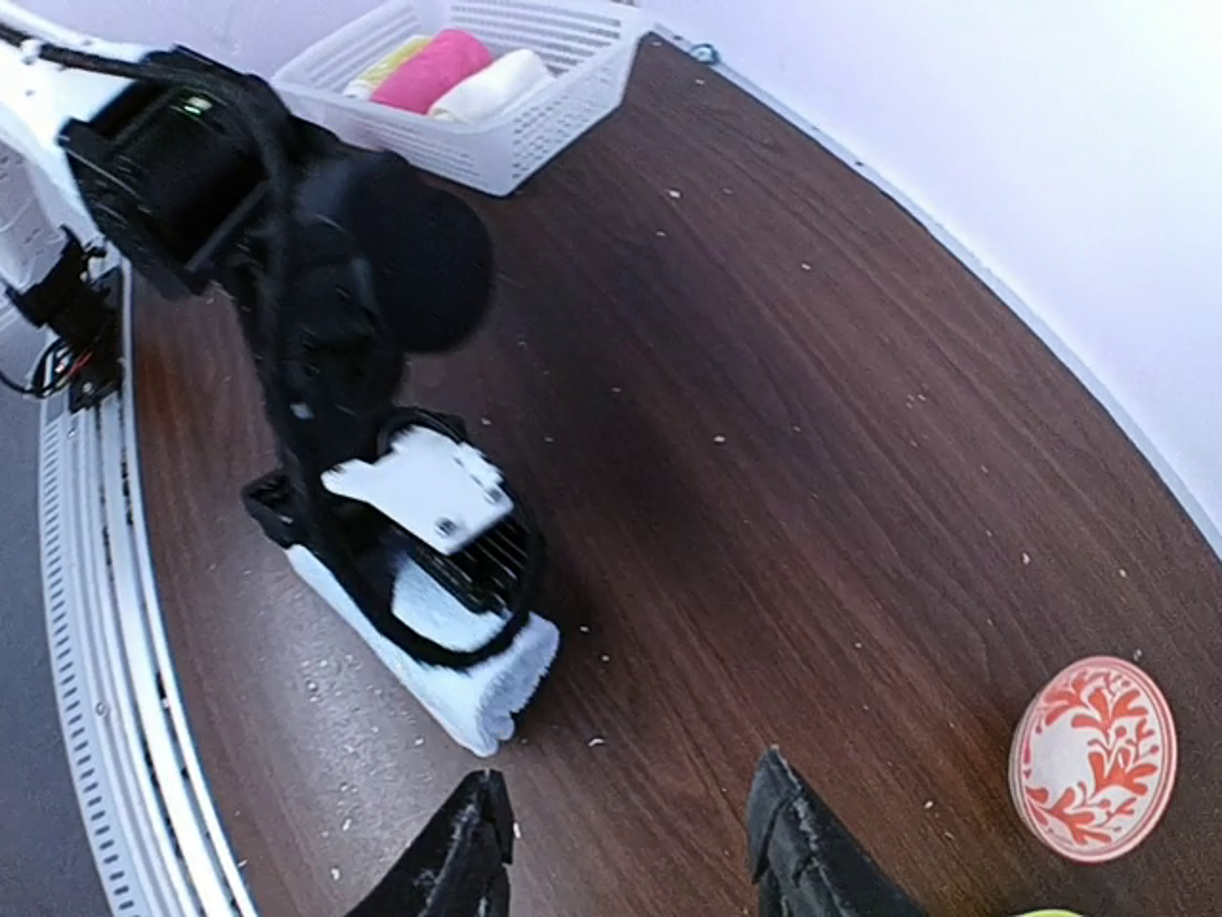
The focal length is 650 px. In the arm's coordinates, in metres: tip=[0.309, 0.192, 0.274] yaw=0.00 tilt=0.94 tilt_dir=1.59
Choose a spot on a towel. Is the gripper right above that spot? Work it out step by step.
Towel: at (472, 702)
Spot straight below the gripper: (644, 798)
Error right in the picture ≈ -0.075 m
Error up in the picture ≈ 0.043 m
Picture right, in the arm's axes = (cos(yaw), sin(yaw)) = (cos(0.00), sin(0.00)) = (1.000, 0.000)
Picture up, in the arm's axes = (-sin(yaw), cos(yaw)) = (0.000, 1.000)
Move = error right × picture right + error up × picture up = -0.075 × (1.000, 0.000) + 0.043 × (0.000, 1.000) = (-0.075, 0.043) m
New position = tip + move = (0.309, 0.192) + (-0.075, 0.043) = (0.234, 0.235) m
Distance to move = √((-0.075)² + 0.043²) = 0.086 m
Lined up (within 0.02 m)? 0.086 ≥ 0.02, so no
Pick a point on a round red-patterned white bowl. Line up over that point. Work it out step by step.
Round red-patterned white bowl: at (1093, 755)
Spot straight below the gripper: (644, 798)
Error right in the picture ≈ 0.267 m
Error up in the picture ≈ -0.012 m, after correcting for the viewing angle (in raw pixels, the point is above the landing spot)
Picture right, in the arm's axes = (cos(yaw), sin(yaw)) = (cos(0.00), sin(0.00)) = (1.000, 0.000)
Picture up, in the arm's axes = (-sin(yaw), cos(yaw)) = (0.000, 1.000)
Move = error right × picture right + error up × picture up = 0.267 × (1.000, 0.000) + (-0.012) × (0.000, 1.000) = (0.267, -0.012) m
New position = tip + move = (0.309, 0.192) + (0.267, -0.012) = (0.576, 0.180) m
Distance to move = √(0.267² + (-0.012)²) = 0.267 m
Lined up before the move (within 0.02 m)? 0.267 ≥ 0.02, so no
